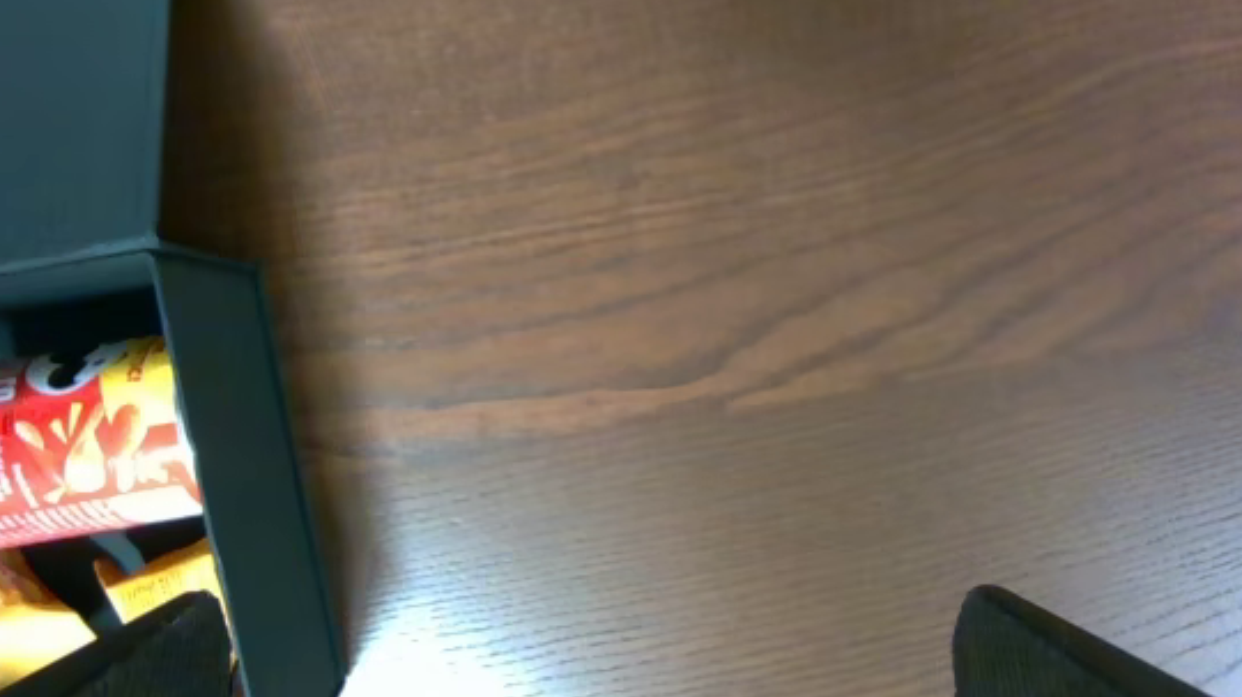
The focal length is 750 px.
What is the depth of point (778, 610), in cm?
32.4
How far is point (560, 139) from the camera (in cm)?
30.6
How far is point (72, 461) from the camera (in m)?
0.22
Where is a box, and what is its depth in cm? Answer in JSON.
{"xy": [12, 263], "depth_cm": 21.2}
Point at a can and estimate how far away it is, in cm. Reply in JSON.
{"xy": [31, 447], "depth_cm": 21.6}
